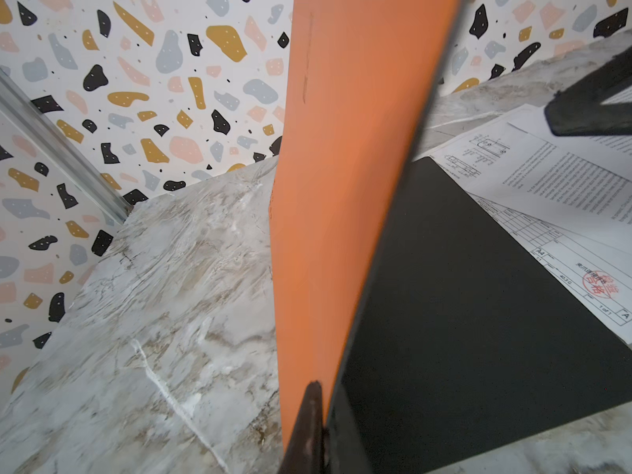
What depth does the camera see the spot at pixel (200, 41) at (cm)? Roughly 46.0 centimeters.
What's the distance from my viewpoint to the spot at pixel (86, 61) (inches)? Roughly 18.3 inches.
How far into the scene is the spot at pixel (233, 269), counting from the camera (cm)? Roughly 34.9 centimeters.
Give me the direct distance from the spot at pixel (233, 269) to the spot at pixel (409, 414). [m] Roughly 0.254 meters.
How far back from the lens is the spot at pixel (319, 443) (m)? Roughly 0.063 meters.
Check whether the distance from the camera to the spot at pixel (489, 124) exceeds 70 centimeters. No.
